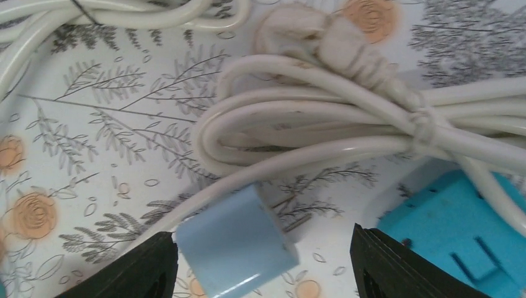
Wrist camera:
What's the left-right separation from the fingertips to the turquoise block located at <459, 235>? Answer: right 84 millimetres
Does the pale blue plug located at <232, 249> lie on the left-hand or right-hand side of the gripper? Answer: left
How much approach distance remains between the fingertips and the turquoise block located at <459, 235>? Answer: approximately 20 millimetres
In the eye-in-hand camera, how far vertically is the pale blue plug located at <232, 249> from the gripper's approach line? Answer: down 2 millimetres
